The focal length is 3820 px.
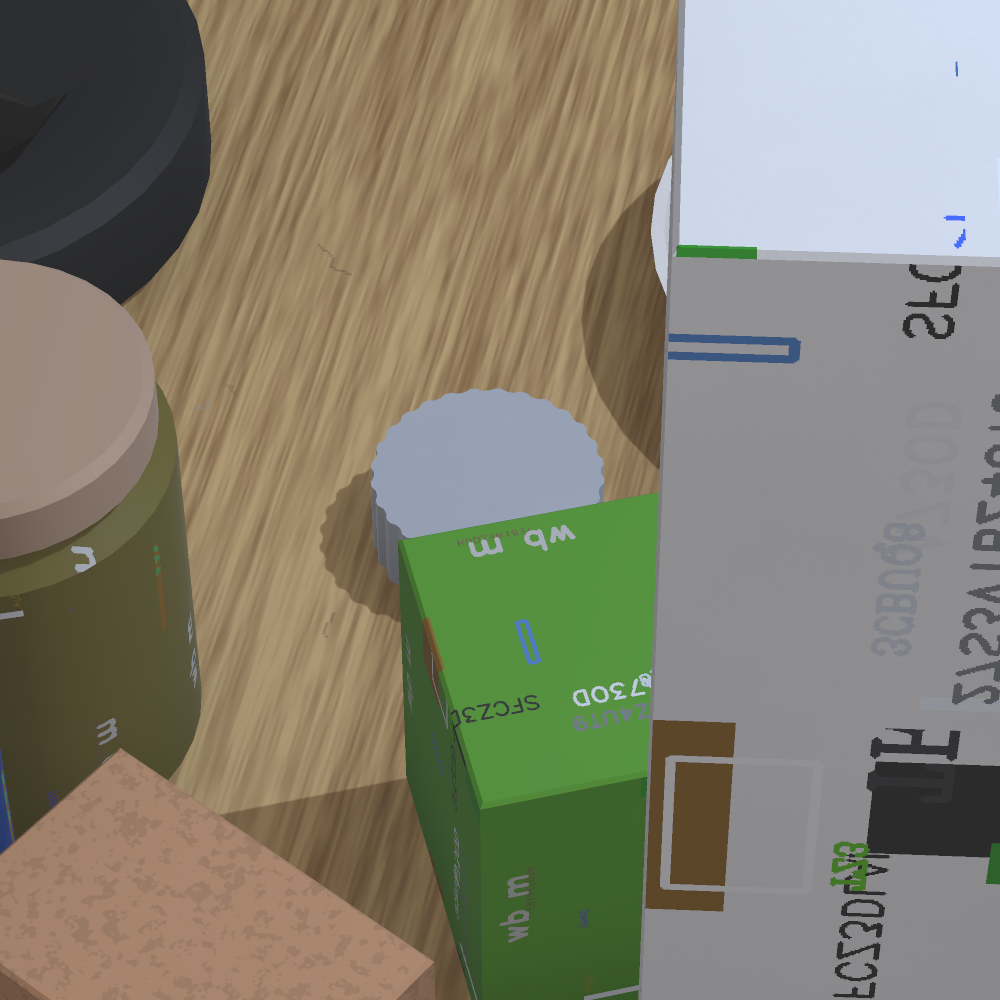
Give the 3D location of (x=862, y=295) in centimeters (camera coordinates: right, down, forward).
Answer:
(4.3, -2.4, 44.8)

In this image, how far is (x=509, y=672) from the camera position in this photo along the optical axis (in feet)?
2.32

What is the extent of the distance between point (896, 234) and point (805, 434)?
0.104 ft

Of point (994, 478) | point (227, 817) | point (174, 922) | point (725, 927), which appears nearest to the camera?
point (994, 478)

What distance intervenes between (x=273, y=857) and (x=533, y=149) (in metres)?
0.30

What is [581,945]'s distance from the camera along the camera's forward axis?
725mm

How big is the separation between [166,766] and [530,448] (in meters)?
0.11

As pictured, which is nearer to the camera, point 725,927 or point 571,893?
point 725,927

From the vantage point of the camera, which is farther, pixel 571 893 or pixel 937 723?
pixel 571 893

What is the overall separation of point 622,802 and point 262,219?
24.7 centimetres

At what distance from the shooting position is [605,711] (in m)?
0.70

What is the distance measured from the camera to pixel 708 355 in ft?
1.50

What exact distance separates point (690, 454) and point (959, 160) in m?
0.05

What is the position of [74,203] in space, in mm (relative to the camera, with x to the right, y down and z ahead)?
(-95, -66, 849)

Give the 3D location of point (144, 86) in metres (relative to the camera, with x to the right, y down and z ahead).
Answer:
(-0.082, -0.095, 0.876)

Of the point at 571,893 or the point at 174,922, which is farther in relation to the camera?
the point at 571,893

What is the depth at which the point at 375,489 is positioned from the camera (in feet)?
2.67

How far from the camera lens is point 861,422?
1.522ft

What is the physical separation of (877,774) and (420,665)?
22.6 centimetres

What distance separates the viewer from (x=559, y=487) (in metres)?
0.81

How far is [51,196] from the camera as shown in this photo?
0.85 m

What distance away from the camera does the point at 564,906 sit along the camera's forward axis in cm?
71.5

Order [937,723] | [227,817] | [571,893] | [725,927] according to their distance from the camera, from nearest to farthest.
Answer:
[937,723] < [725,927] < [571,893] < [227,817]
